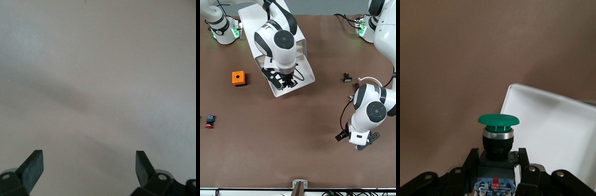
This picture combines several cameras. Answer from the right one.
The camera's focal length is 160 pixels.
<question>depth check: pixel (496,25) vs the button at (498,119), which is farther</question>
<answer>Looks like pixel (496,25).</answer>
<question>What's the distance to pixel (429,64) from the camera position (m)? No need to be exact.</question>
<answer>About 0.36 metres from the camera.</answer>
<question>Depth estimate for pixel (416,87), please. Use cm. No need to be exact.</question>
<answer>Maybe 36 centimetres.</answer>
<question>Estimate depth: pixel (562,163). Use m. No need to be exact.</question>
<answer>About 0.29 metres from the camera.</answer>
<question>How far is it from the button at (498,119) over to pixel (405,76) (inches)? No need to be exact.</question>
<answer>Looks like 12 inches.</answer>
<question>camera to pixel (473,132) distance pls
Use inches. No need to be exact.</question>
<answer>Approximately 14 inches.</answer>
